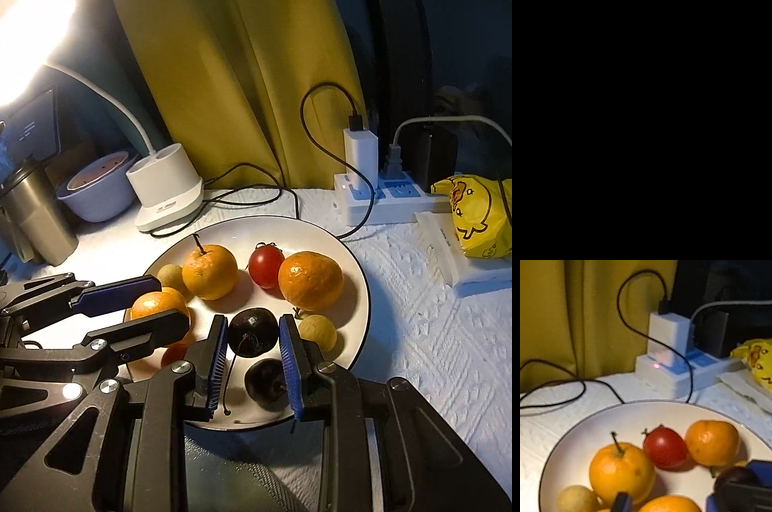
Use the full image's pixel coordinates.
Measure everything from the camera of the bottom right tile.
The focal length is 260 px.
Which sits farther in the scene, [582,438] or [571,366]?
[571,366]

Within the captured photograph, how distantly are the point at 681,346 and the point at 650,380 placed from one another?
5.3cm

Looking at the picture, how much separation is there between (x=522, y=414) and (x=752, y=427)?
241 millimetres

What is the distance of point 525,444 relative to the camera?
20.7 cm

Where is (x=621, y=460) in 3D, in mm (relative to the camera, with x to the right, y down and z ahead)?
(-15, 44, 145)

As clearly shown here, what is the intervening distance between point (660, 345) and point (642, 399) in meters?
0.07

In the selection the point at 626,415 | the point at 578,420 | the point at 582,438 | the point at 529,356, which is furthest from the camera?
the point at 529,356

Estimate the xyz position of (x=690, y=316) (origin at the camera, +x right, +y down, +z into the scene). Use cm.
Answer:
(6.1, -10.1, 35.3)

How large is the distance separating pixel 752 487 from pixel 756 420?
16.7 centimetres

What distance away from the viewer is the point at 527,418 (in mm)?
239

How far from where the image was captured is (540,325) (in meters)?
0.25

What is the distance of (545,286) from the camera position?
0.22 m

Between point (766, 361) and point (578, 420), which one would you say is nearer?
point (578, 420)

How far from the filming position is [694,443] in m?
0.18

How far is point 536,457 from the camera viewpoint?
0.641 feet

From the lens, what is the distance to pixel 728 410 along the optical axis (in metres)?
0.27

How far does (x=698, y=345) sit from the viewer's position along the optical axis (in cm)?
34.8

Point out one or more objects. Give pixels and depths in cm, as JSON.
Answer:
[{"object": "red tomato", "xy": [665, 446], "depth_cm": 17.9}, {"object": "power strip", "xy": [669, 368], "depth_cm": 29.2}, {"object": "mandarin", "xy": [712, 442], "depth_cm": 17.4}, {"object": "white plate", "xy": [569, 452], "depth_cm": 17.3}]
